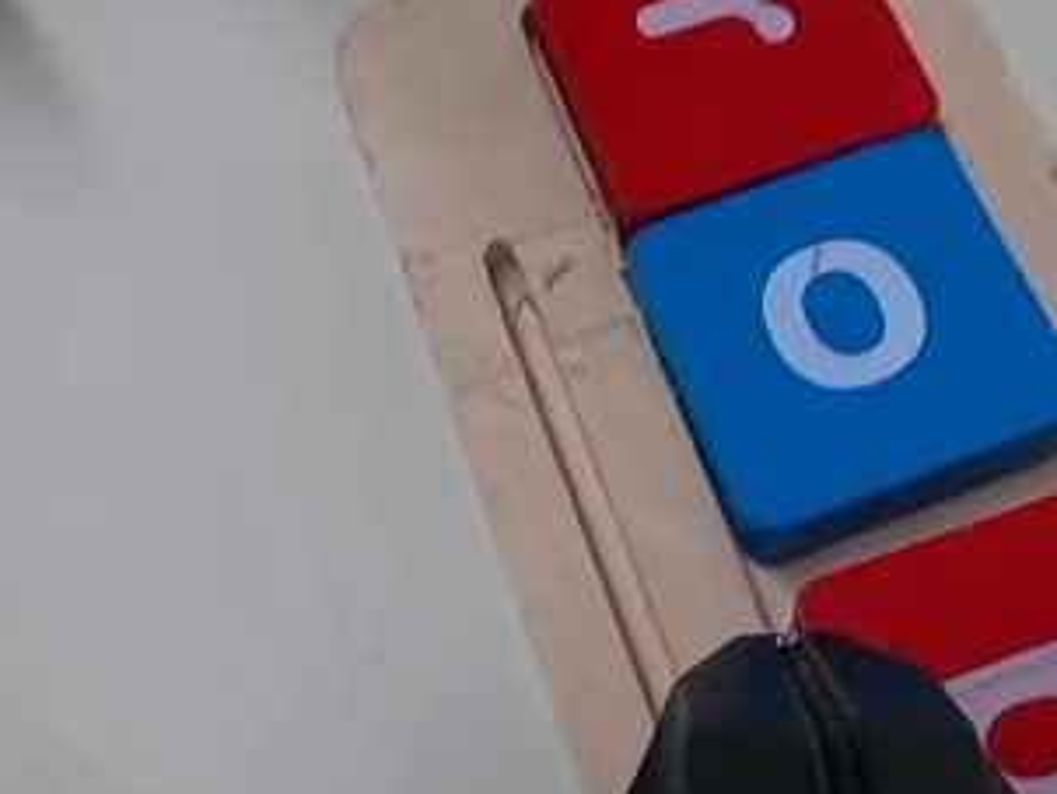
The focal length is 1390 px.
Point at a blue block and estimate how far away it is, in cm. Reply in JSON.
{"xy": [862, 358], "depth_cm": 12.3}
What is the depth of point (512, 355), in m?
0.132
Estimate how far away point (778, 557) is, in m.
0.122
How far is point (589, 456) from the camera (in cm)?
12.8
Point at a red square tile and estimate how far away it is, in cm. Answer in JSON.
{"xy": [722, 47], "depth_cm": 13.5}
